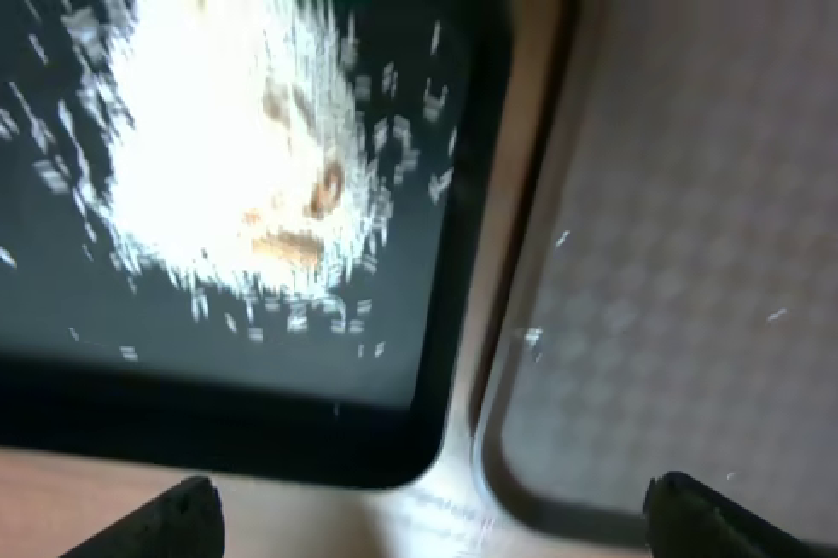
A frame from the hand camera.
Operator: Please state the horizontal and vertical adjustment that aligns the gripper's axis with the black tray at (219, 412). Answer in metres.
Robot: Left 0.091 m and down 0.073 m.
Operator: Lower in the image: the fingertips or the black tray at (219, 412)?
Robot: The fingertips.
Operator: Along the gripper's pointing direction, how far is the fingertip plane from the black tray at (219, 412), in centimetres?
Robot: 12.3 cm.
